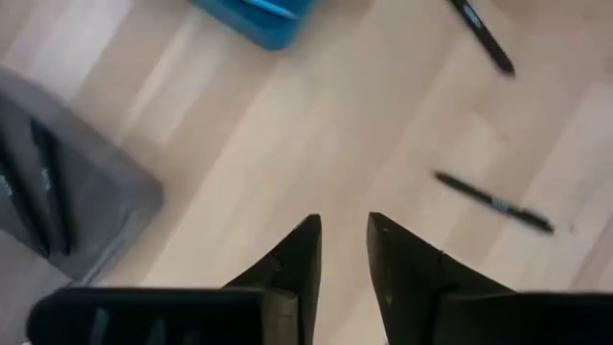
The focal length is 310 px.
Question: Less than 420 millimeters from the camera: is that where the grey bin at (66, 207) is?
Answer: yes

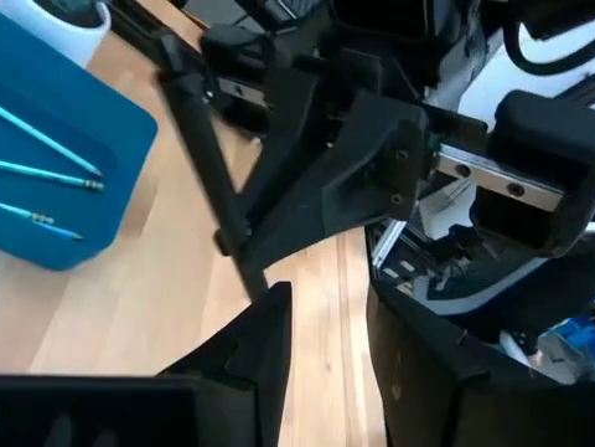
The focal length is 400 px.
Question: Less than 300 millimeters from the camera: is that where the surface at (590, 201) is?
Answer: yes

